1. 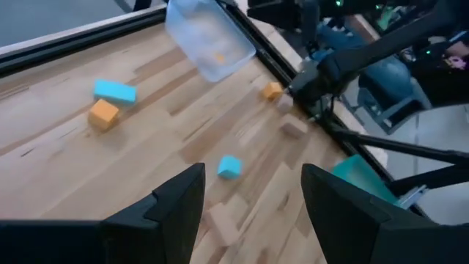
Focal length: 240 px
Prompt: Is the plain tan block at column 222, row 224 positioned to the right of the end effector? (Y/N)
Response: N

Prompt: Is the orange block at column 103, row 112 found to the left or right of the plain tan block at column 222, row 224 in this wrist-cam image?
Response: left

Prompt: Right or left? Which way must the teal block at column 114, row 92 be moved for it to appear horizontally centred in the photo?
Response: right

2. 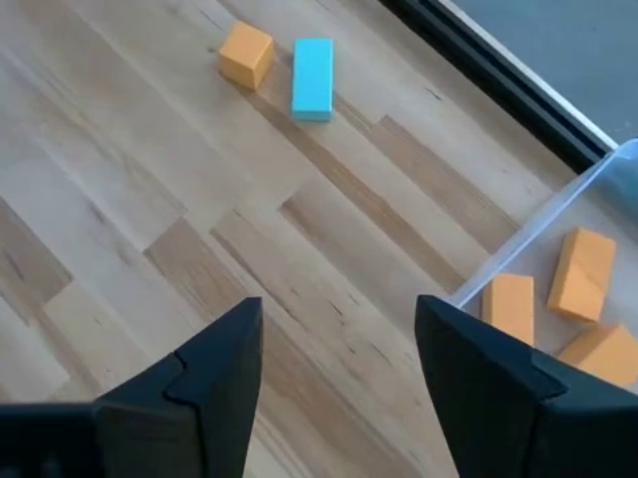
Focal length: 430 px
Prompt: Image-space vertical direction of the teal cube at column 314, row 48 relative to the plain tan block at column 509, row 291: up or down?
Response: up

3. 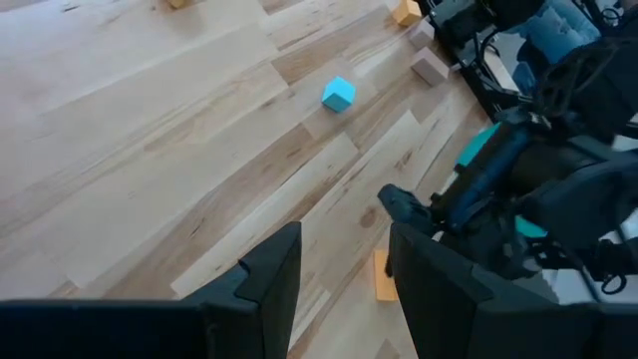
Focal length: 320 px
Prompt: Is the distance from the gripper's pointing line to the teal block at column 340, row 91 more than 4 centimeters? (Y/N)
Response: N

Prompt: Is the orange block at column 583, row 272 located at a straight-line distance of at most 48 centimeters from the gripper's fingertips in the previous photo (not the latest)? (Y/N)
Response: Y

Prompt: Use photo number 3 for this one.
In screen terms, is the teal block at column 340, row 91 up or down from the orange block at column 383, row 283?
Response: up

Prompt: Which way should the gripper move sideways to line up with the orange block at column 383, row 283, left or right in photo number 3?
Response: right

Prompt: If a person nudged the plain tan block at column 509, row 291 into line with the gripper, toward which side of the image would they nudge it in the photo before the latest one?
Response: left

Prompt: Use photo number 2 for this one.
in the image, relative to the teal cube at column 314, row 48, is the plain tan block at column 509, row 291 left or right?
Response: right

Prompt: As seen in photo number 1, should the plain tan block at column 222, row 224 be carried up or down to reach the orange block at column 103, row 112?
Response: up

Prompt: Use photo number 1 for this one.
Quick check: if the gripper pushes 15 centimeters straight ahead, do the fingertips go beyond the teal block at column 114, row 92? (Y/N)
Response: N

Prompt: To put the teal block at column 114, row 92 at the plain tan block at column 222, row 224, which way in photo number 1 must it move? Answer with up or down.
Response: down

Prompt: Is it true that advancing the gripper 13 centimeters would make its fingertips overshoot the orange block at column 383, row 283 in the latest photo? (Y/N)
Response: N

